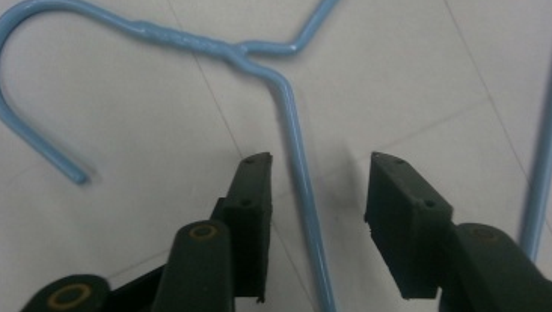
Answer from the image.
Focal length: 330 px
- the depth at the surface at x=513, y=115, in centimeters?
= 11.9
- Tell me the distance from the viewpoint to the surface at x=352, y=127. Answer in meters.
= 0.117
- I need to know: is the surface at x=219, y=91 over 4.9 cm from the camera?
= yes
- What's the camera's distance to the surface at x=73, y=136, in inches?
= 4.6
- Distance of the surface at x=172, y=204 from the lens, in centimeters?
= 11.6
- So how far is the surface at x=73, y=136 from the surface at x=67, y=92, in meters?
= 0.015
